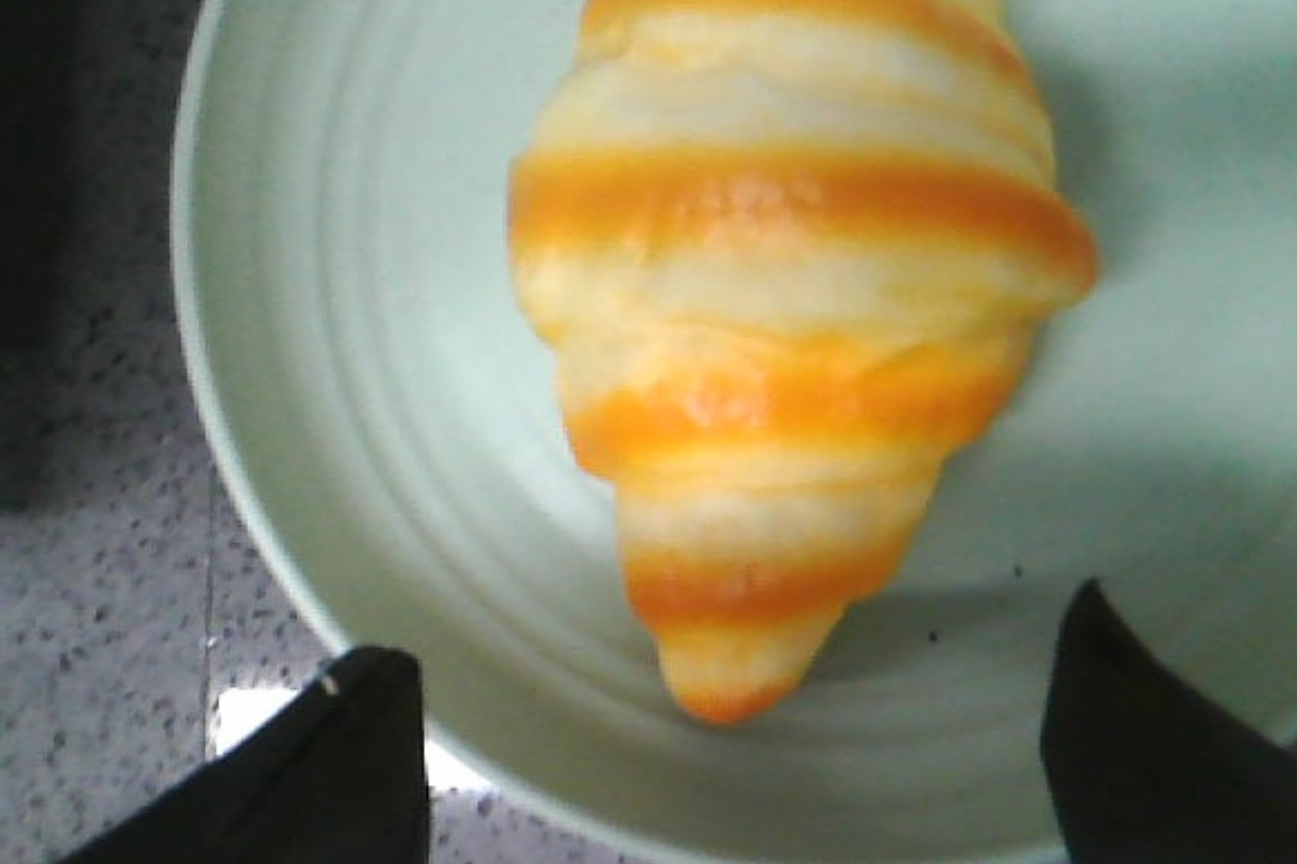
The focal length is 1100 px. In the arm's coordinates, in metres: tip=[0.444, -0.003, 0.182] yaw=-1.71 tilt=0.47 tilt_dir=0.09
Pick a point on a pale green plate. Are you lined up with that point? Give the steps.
Pale green plate: pixel (1213, 443)
Spot straight below the gripper: (764, 673)
Offset right in the picture ≈ 0.068 m
Offset up in the picture ≈ 0.032 m
Picture right, in the arm's axes = (cos(yaw), sin(yaw)) = (cos(-1.71), sin(-1.71)) = (-0.139, -0.990)
Picture up, in the arm's axes = (-sin(yaw), cos(yaw)) = (0.990, -0.139)
Move = offset right × picture right + offset up × picture up = 0.068 × (-0.139, -0.990) + 0.032 × (0.990, -0.139) = (0.022, -0.072) m
Target = tip + move = (0.444, -0.003) + (0.022, -0.072) = (0.466, -0.075) m
Length of the move = √(0.022² + (-0.072)²) = 0.075 m
Lined up (within 0.02 m)? 0.075 ≥ 0.02, so no
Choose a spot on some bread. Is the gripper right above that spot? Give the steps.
Bread: pixel (795, 237)
Spot straight below the gripper: (764, 673)
Offset right in the picture ≈ 0.006 m
Offset up in the picture ≈ 0.055 m
Picture right, in the arm's axes = (cos(yaw), sin(yaw)) = (cos(-1.71), sin(-1.71)) = (-0.139, -0.990)
Picture up, in the arm's axes = (-sin(yaw), cos(yaw)) = (0.990, -0.139)
Move = offset right × picture right + offset up × picture up = 0.006 × (-0.139, -0.990) + 0.055 × (0.990, -0.139) = (0.054, -0.014) m
Target = tip + move = (0.444, -0.003) + (0.054, -0.014) = (0.498, -0.017) m
Length of the move = √(0.054² + (-0.014)²) = 0.056 m
Lined up (within 0.02 m)? 0.056 ≥ 0.02, so no
